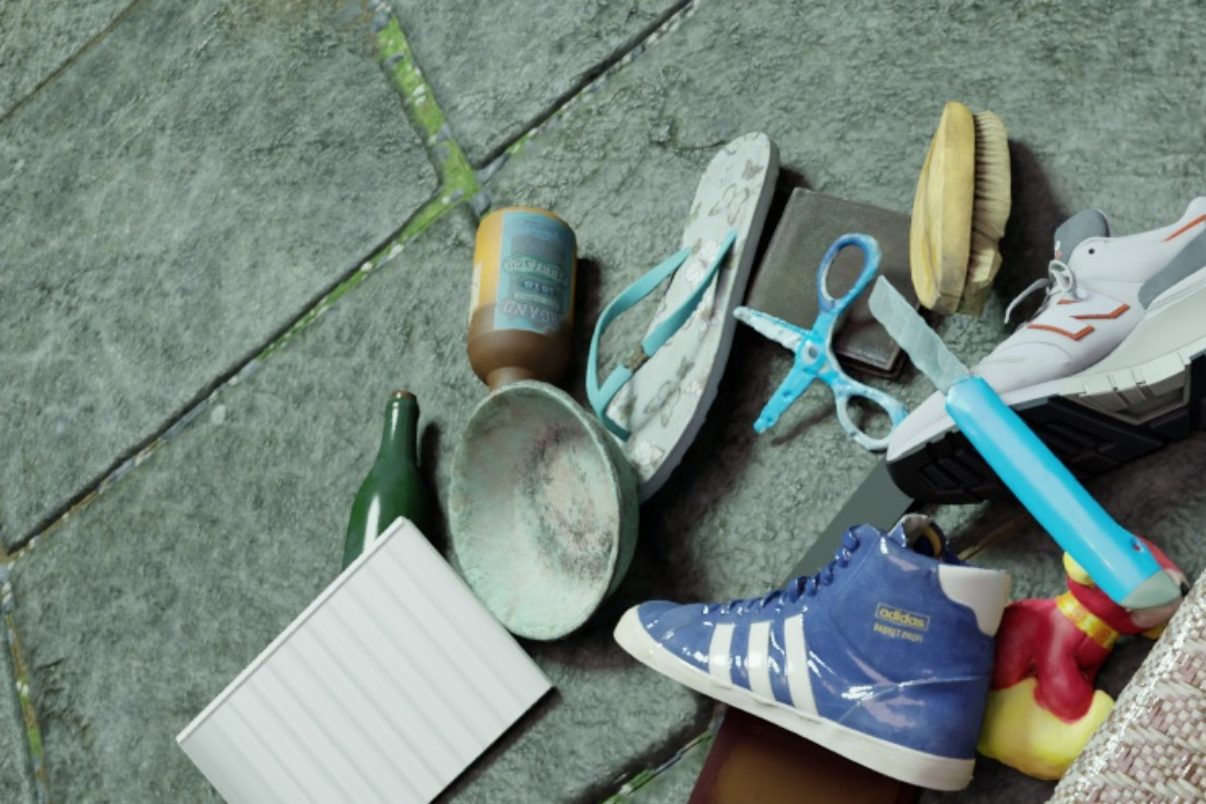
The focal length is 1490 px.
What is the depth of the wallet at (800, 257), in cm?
91.1
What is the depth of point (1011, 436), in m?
0.72
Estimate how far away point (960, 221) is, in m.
0.82
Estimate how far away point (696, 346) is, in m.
0.90
